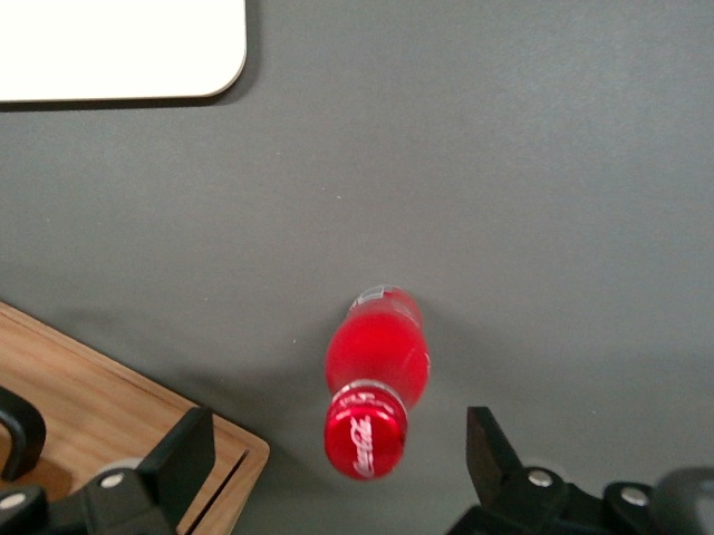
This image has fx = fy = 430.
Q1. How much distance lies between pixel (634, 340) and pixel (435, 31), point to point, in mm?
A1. 267 millimeters

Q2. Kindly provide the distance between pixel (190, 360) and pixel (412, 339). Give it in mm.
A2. 205 millimeters

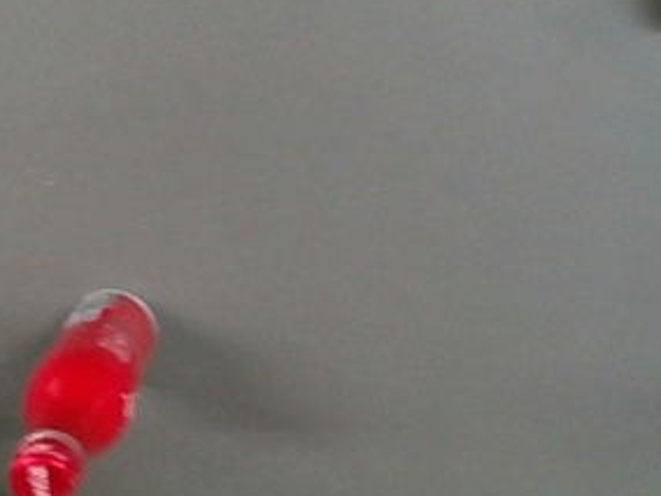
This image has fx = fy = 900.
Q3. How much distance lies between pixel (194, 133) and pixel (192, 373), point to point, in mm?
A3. 145 millimeters

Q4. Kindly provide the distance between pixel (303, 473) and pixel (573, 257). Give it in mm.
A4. 208 millimeters

